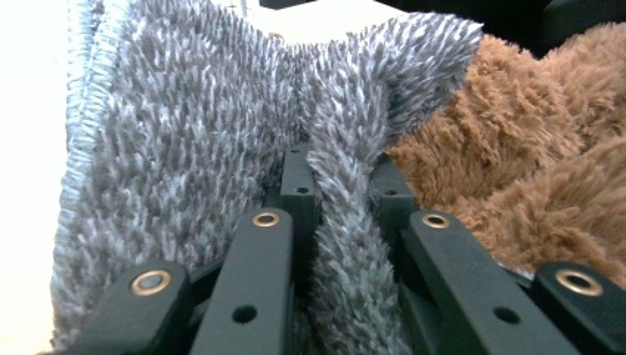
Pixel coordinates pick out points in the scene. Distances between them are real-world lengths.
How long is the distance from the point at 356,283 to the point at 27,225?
254 millimetres

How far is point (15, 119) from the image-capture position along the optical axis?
30.4cm

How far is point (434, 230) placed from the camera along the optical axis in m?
0.070

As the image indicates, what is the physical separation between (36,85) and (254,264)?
0.426m

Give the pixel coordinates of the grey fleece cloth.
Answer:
(185, 148)

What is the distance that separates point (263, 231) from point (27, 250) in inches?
8.75

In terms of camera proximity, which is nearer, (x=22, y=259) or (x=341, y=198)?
(x=341, y=198)

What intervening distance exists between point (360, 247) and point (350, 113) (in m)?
0.037

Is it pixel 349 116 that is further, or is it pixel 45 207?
pixel 45 207

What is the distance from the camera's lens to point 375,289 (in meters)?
0.073

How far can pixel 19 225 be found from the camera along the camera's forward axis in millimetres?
220

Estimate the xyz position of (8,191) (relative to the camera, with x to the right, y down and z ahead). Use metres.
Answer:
(-0.231, 0.010, 0.241)

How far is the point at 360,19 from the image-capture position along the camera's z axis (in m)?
0.505

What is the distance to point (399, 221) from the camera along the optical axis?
0.263ft

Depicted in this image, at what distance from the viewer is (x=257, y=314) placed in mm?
52

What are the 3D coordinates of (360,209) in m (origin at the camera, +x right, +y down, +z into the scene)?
(0.012, 0.008, 0.080)

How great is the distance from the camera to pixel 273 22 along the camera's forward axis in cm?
49.2

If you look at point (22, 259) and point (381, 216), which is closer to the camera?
point (381, 216)
